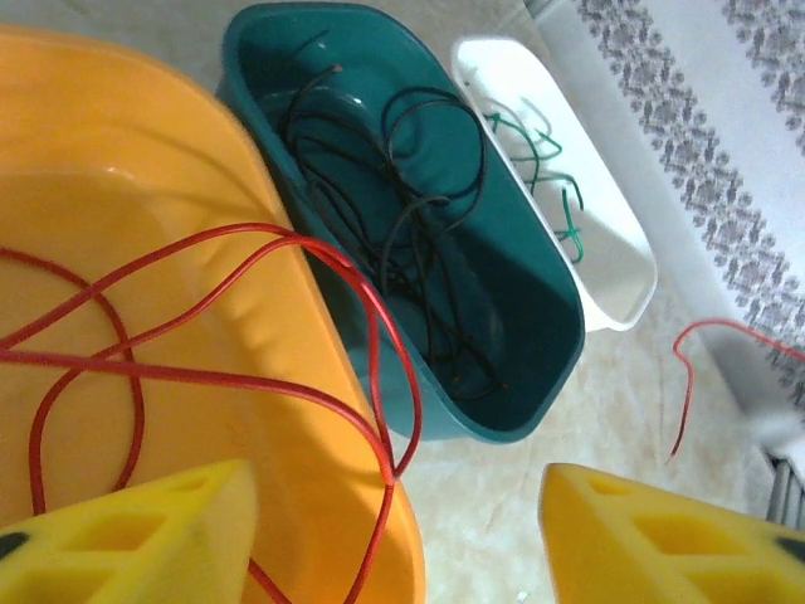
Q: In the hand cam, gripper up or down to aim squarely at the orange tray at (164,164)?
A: Up
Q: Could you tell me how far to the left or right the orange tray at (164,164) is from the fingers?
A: 10.3 cm left
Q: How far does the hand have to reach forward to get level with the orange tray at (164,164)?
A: ~15.2 cm
